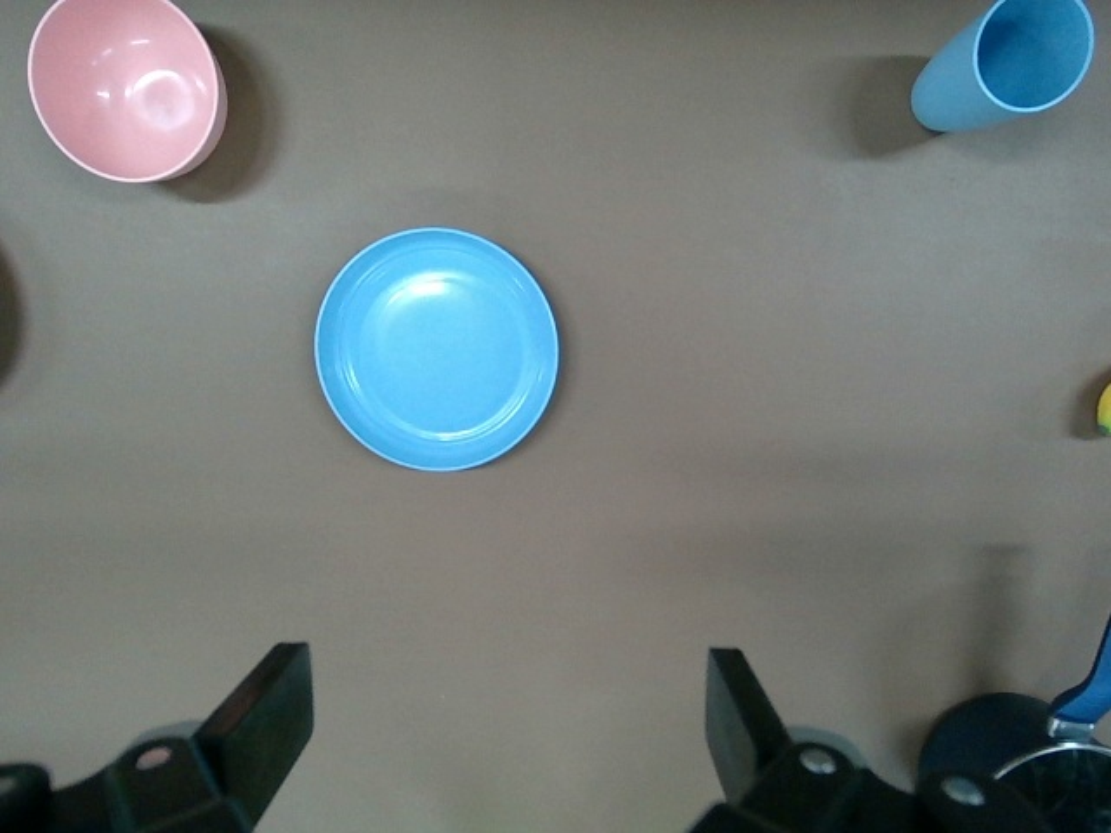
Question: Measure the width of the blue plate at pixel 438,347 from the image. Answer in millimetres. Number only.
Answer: 201

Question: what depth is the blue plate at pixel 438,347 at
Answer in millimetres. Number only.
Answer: 565

